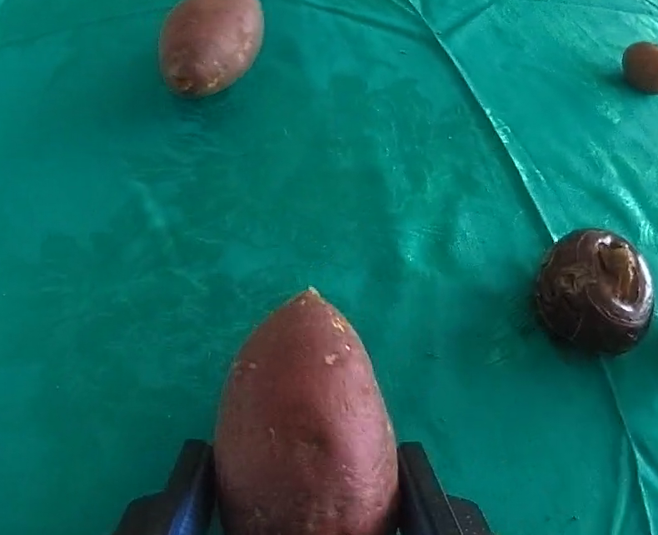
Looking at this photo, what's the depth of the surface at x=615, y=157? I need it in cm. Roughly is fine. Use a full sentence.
The surface at x=615, y=157 has a depth from the camera of 21 cm.

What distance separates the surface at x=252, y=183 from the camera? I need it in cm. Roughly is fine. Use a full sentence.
Seen from the camera, the surface at x=252, y=183 lies at a depth of 18 cm.

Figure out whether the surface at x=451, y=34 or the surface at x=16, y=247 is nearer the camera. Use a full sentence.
Comparing the surface at x=16, y=247 and the surface at x=451, y=34, the smaller distance from the camera belongs to the surface at x=16, y=247.

